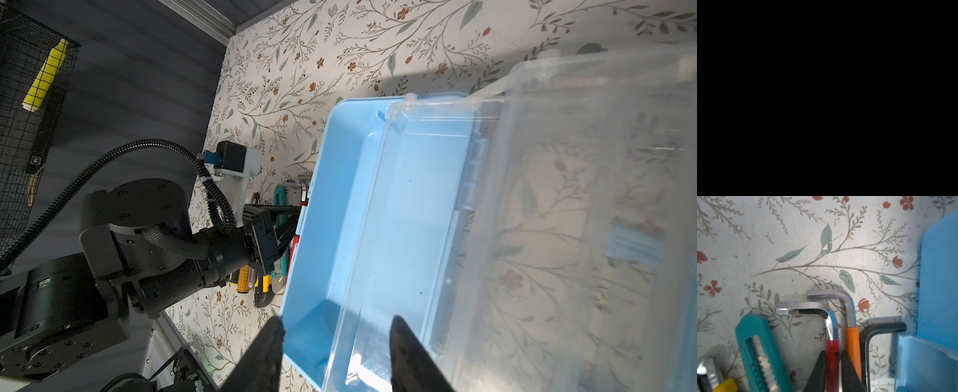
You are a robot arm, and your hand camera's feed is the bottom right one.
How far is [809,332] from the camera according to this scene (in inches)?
3.88

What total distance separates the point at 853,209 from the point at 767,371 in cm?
15.7

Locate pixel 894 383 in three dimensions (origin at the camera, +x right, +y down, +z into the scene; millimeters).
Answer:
(64, 80, 101)

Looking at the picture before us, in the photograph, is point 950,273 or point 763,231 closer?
point 950,273

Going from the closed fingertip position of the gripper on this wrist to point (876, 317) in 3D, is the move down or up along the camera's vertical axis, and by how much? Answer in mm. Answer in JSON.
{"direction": "up", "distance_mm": 30}

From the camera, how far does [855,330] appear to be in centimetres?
9.3

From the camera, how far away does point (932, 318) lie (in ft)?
0.289

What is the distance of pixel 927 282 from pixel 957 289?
0.024m

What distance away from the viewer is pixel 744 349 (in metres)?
0.087

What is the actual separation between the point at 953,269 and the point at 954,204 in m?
0.096

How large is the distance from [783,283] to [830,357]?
0.071 m

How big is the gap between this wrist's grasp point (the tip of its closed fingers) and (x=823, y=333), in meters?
0.020

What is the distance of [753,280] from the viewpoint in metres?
0.097

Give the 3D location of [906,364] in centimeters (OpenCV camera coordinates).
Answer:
(7.0, 5.8, 9.4)

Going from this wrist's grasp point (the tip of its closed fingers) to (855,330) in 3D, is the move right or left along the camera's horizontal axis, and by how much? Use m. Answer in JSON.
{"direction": "right", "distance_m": 0.019}

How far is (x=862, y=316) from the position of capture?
0.102 meters

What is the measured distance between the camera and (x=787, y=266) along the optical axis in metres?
0.100

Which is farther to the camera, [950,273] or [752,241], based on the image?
[752,241]

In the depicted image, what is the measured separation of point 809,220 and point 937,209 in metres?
0.137

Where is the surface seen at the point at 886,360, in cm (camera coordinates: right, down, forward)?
(5.7, 5.9, 10.2)

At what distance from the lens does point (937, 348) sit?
0.243ft

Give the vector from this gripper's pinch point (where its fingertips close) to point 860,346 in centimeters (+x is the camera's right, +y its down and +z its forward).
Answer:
(2.6, -0.6, 0.5)

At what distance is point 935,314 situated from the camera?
8.6 cm

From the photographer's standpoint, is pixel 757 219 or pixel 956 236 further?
pixel 757 219

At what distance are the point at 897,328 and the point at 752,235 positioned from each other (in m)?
0.151
